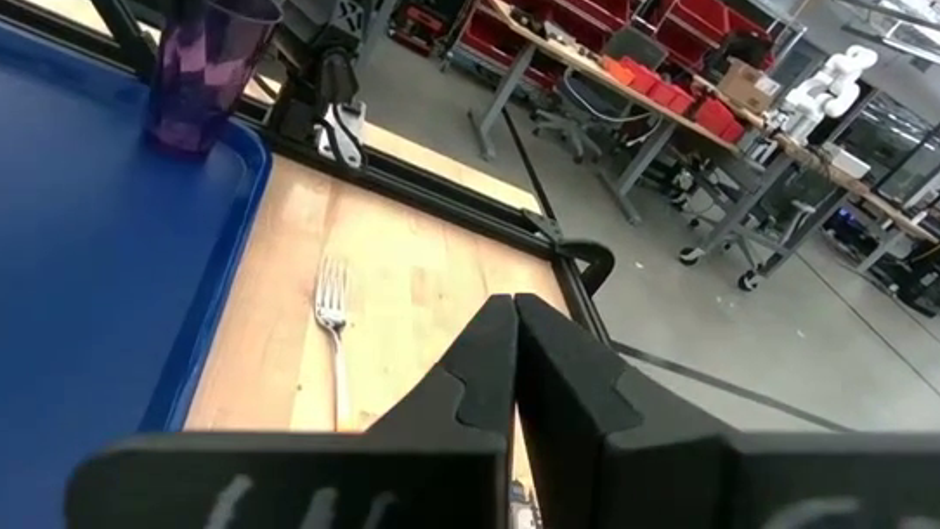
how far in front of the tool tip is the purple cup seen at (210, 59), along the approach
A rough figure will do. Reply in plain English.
Depth-wise, along the approach, the purple cup seen at (210, 59) lies in front of the fingers by 15 in.
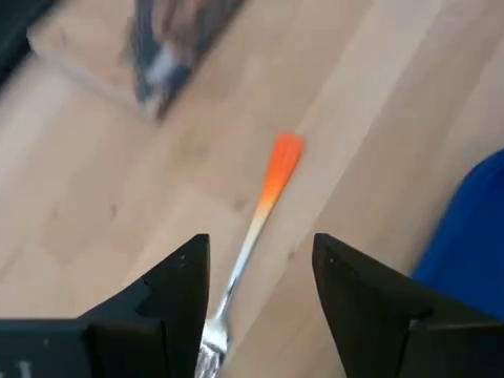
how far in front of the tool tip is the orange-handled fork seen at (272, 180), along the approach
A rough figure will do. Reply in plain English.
Depth-wise, along the approach, the orange-handled fork seen at (272, 180) lies in front of the fingers by 6 in.
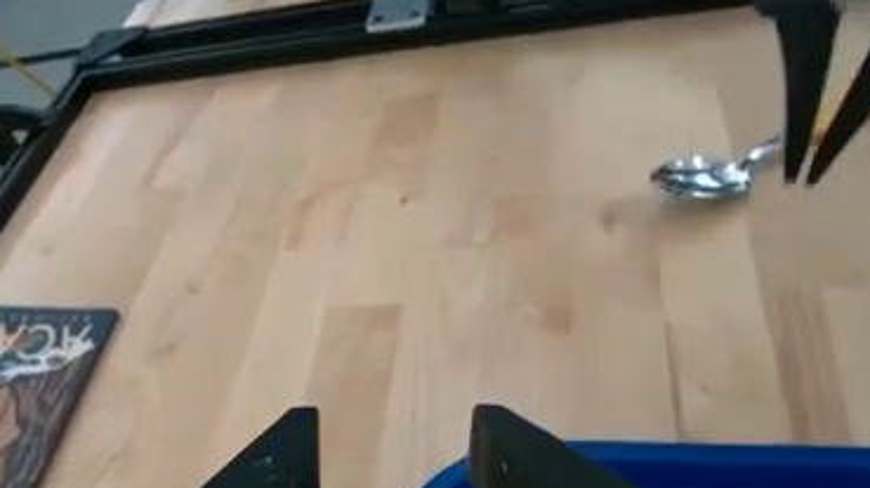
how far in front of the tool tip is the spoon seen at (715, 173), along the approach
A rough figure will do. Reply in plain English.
Depth-wise, along the approach, the spoon seen at (715, 173) lies in front of the fingers by 14 in.
